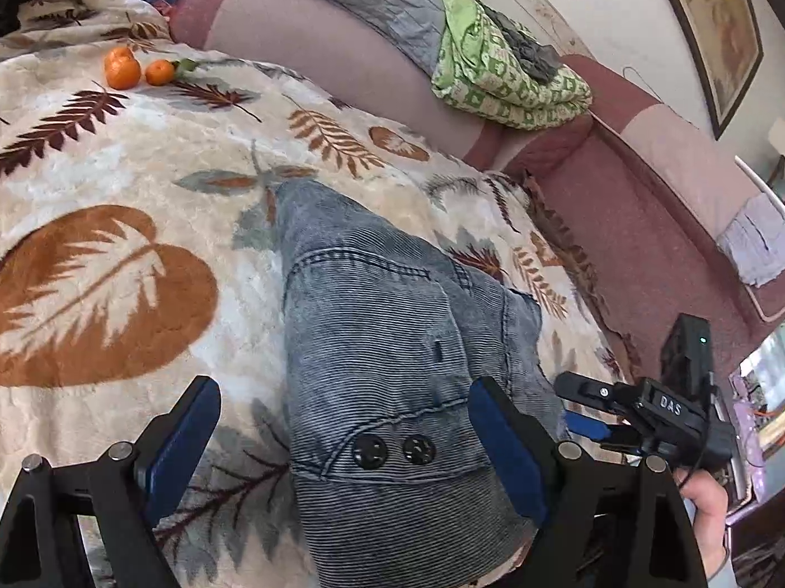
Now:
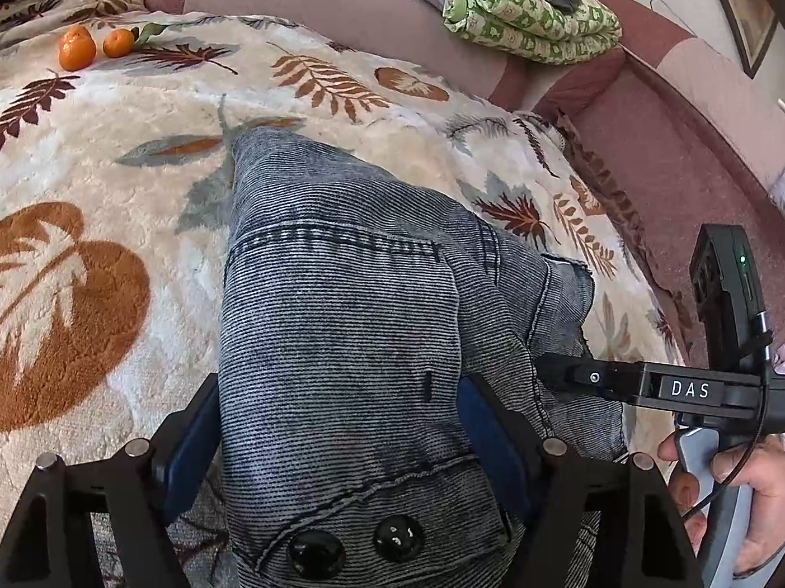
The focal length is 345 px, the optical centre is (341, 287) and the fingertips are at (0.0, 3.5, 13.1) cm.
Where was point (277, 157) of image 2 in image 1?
[321, 204]
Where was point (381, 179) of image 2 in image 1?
[389, 227]
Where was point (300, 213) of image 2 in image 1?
[345, 243]
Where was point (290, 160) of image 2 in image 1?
[330, 207]
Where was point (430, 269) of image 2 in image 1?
[426, 284]
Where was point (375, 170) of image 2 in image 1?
[384, 220]
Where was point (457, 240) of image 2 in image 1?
[439, 271]
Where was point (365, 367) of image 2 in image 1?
[391, 340]
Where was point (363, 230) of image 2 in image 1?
[382, 258]
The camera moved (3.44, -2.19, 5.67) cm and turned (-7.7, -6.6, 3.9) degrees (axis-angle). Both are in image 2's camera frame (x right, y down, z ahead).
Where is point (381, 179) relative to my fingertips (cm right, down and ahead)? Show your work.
Same point in image 1: (389, 227)
Lens distortion: small
Corrected for the turn = (389, 227) rotated by (7.7, 6.6, -3.9) degrees = (427, 171)
Disparity in x = 427 - 381 = 46 px
Pixels from centre = 427 - 341 = 86 px
Depth = (focal length × move right - pixels from centre × move ahead) / disparity = (345 × 3.44 - 86 × 5.67) / 46 = (1186.8 - 487.62) / 46 = 699.18 / 46 = 15.2 cm
Right of the camera ≈ 1.8 cm
Down from the camera ≈ -5.0 cm
Offset = (right, down, depth) - fingertips = (1.8, -5.0, 15.2) - (0.0, 3.5, 13.1) = (1.8, -8.5, 2.1) cm
Between the fingers? no
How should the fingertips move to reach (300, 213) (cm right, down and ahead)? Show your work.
Same point in image 1: (345, 243)
Lens distortion: small
Corrected for the turn = (345, 243) rotated by (7.7, 6.6, -3.9) degrees = (381, 193)
Disparity in x = 381 - 300 = 81 px
Pixels from centre = 381 - 341 = 40 px
Depth = (focal length × move right - pixels from centre × move ahead) / disparity = (345 × 3.44 - 40 × 5.67) / 81 = (1186.8 - 226.8) / 81 = 960 / 81 = 11.9 cm
Right of the camera = (x - centre x) × depth / focal length = (300 - 341) × 11.9 / 345 = -1.4 cm
Down from the camera = (y - centre y) × depth / focal length = (213 - 287) × 11.9 / 345 = -2.6 cm
Offset = (right, down, depth) - fingertips = (-1.4, -2.6, 11.9) - (0.0, 3.5, 13.1) = (-1.4, -6.1, -1.2) cm
Between the fingers? no
